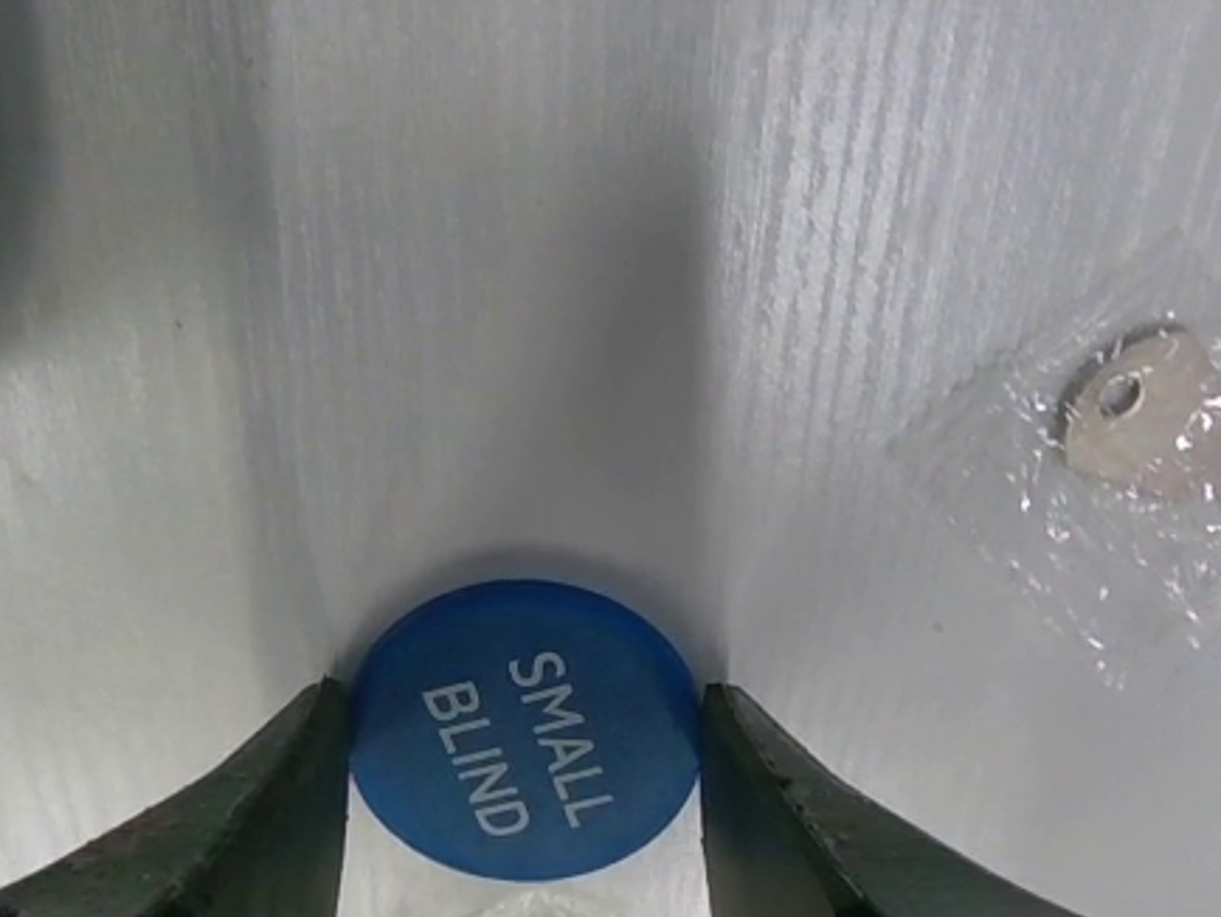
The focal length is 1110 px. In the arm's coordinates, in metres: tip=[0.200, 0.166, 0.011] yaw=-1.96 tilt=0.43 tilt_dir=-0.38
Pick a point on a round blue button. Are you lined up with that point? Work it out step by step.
Round blue button: pixel (524, 710)
Spot straight below the gripper: (532, 707)
Gap right in the picture ≈ -0.001 m
Gap up in the picture ≈ 0.004 m
Picture right, in the arm's axes = (cos(yaw), sin(yaw)) = (cos(-1.96), sin(-1.96)) = (-0.379, -0.925)
Picture up, in the arm's axes = (-sin(yaw), cos(yaw)) = (0.925, -0.379)
Move = gap right · picture right + gap up · picture up = -0.001 · (-0.379, -0.925) + 0.004 · (0.925, -0.379) = (0.004, -0.001) m
Target = tip + move = (0.200, 0.166) + (0.004, -0.001) = (0.204, 0.165) m
Distance to move = √(0.004² + (-0.001)²) = 0.004 m
Lined up (within 0.02 m)? 0.004 < 0.02, so yes
